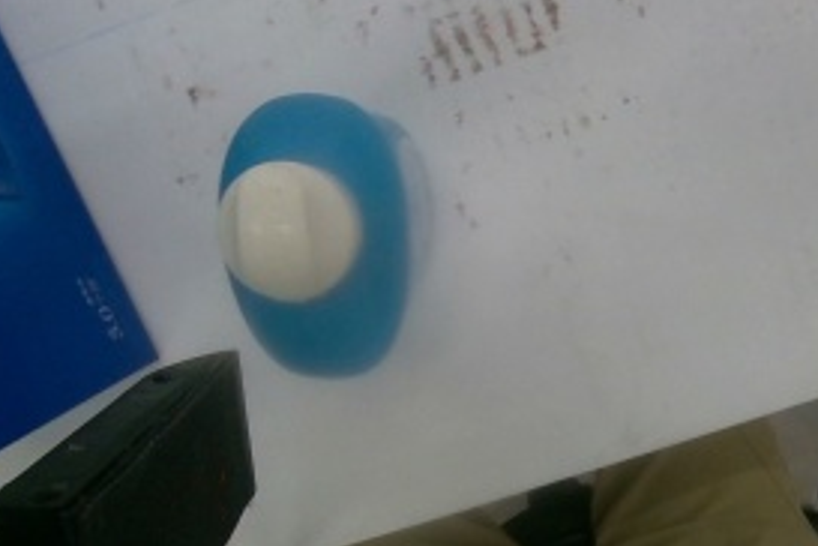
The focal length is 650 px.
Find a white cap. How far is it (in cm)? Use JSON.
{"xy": [286, 211], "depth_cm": 14.7}
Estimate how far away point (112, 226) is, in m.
0.343
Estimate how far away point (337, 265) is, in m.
0.159
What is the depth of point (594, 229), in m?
0.345
